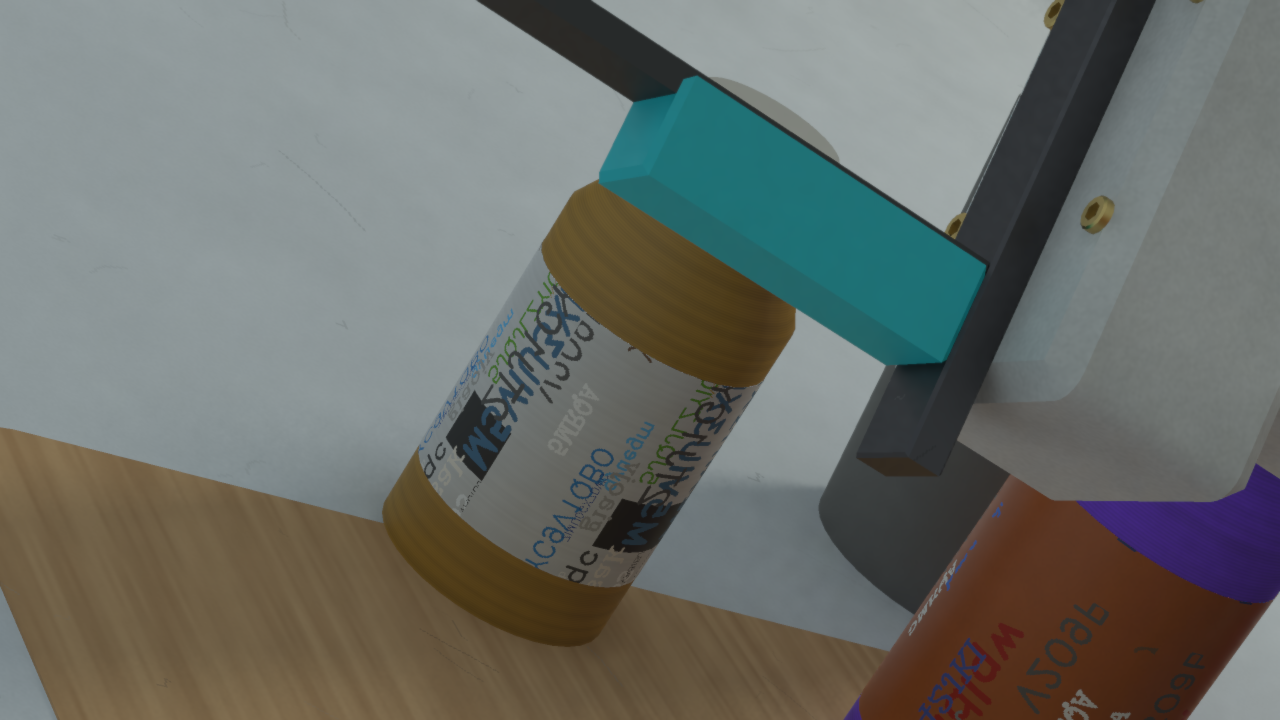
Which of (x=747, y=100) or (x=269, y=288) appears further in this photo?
(x=269, y=288)

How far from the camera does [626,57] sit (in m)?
0.44

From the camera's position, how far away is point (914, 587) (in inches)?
31.83

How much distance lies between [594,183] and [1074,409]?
0.25 m

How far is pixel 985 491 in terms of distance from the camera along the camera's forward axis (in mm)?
795

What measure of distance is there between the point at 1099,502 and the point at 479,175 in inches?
10.69

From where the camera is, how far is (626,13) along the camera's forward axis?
1.09 m

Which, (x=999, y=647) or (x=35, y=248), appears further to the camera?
(x=35, y=248)

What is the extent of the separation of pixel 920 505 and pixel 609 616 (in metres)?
0.12

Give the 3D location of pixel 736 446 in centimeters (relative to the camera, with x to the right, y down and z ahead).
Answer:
(2.2, 2.0, 84.0)

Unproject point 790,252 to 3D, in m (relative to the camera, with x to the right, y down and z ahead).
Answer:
(0.019, -0.013, 0.445)

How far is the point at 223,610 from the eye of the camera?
641 millimetres

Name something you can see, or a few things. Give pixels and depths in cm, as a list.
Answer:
- bottle (587, 416): 67.6 cm

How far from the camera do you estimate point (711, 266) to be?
2.194 feet

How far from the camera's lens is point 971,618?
2.259 feet

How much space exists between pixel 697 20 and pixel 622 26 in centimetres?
69.0

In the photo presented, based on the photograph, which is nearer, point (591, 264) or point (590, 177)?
point (591, 264)

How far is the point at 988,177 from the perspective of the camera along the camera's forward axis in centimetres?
47.2
